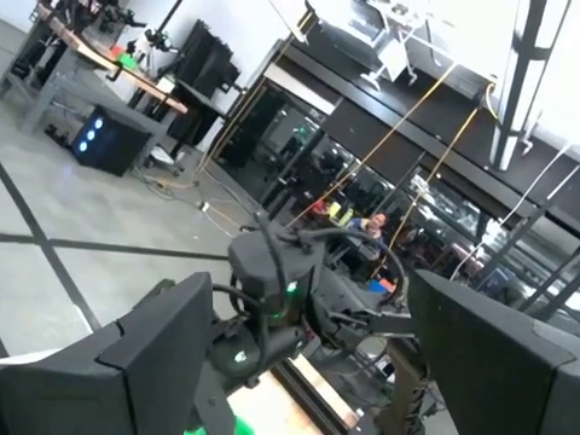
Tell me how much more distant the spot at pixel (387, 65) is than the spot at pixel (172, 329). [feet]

14

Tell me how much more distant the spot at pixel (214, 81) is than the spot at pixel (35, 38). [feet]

3

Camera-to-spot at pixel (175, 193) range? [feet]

13

